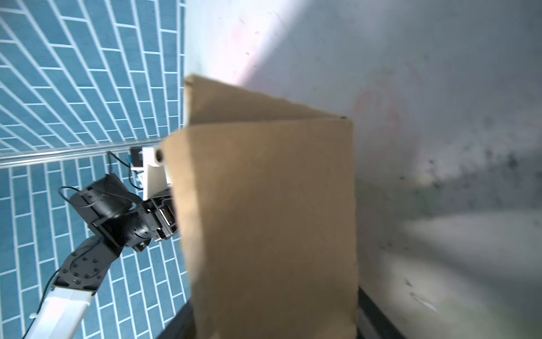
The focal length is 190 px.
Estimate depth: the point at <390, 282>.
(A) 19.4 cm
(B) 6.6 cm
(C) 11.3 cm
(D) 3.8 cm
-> C
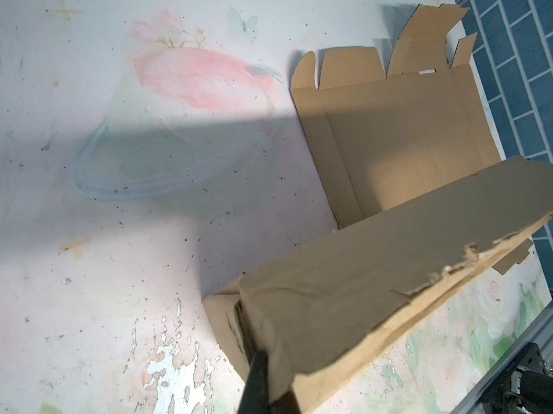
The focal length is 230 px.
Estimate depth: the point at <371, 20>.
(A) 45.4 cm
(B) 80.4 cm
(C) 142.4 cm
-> A
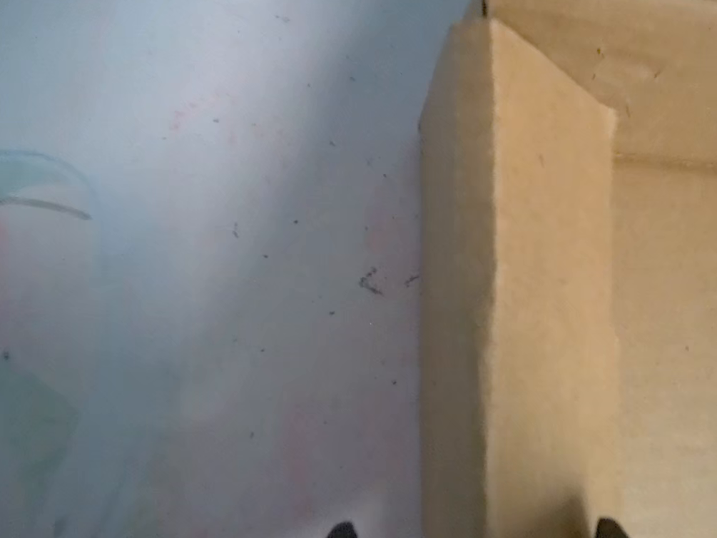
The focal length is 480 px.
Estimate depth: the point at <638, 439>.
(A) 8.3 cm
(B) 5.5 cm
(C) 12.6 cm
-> C
